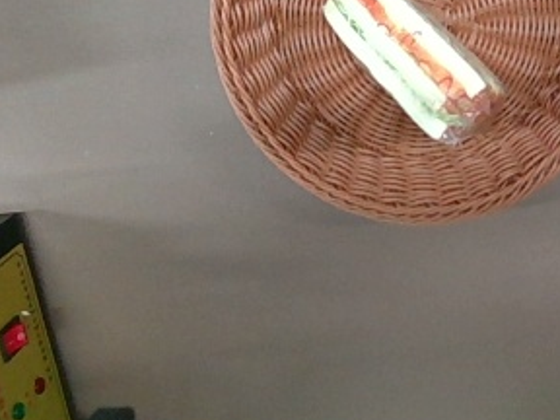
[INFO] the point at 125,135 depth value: 638 millimetres
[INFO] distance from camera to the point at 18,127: 652 millimetres
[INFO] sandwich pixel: 411,51
